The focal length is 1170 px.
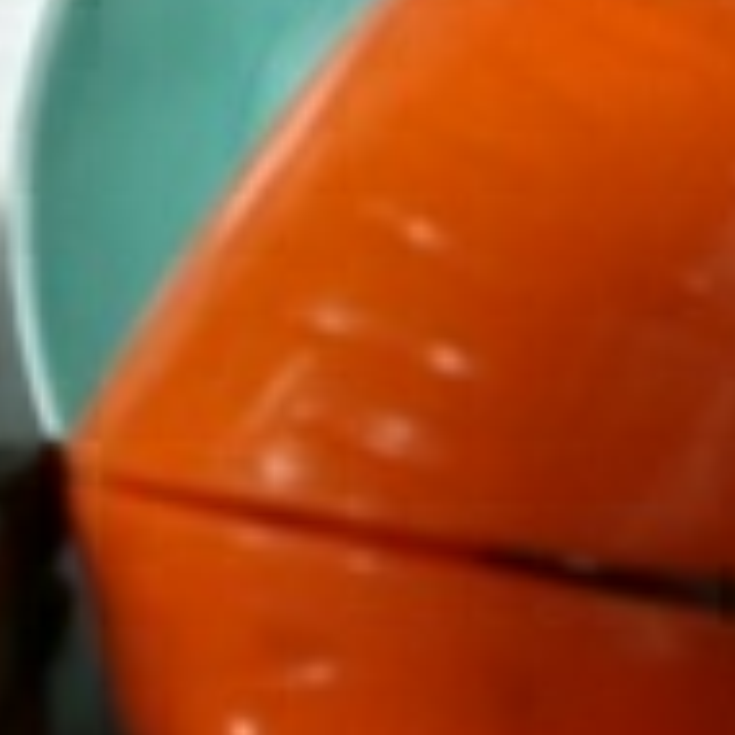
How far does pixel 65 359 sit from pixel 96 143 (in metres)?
0.023

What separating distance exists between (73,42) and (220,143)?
0.027 metres

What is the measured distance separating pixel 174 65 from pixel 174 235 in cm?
1.9

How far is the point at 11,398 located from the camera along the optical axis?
7.15 inches

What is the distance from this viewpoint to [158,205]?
0.441ft

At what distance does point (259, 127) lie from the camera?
0.487 feet

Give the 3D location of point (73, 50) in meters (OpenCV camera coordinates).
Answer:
(-0.029, -0.031, 0.119)

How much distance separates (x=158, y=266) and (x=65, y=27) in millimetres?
28

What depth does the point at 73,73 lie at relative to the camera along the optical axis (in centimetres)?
12.0

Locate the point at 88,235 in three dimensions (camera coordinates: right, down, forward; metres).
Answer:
(-0.029, -0.014, 0.124)

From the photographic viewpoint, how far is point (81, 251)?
12.3 cm

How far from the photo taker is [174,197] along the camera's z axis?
137 millimetres

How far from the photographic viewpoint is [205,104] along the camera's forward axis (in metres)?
0.139

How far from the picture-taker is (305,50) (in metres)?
0.150

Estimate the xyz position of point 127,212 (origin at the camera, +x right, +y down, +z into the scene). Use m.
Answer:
(-0.026, -0.017, 0.130)

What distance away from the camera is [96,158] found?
0.410ft
